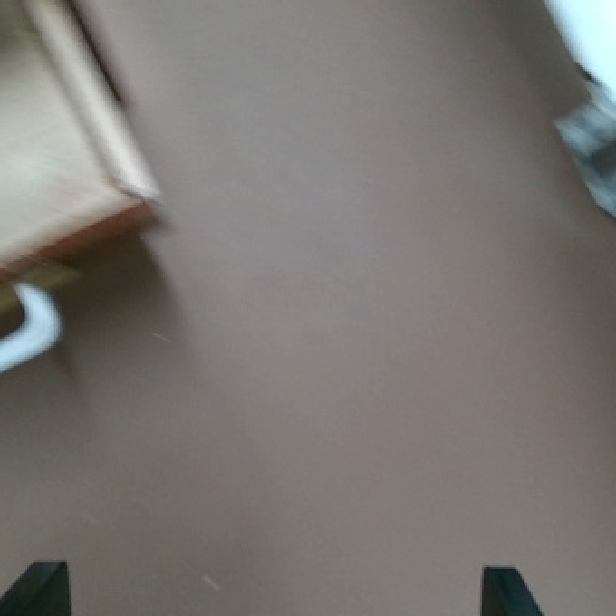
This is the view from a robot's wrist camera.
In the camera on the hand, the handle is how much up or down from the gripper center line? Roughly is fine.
2 centimetres up

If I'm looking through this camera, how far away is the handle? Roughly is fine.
Roughly 50 centimetres

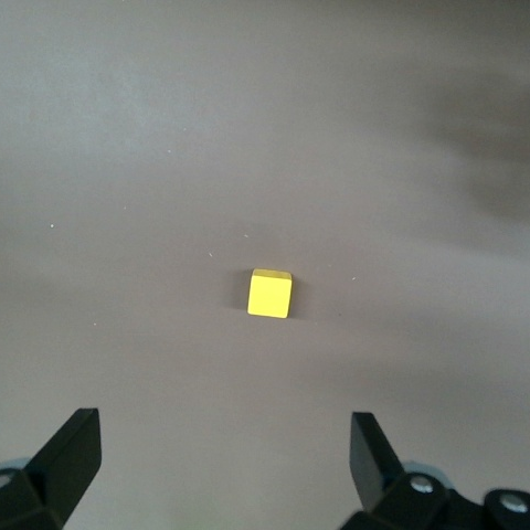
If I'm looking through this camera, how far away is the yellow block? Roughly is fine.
Roughly 53 centimetres

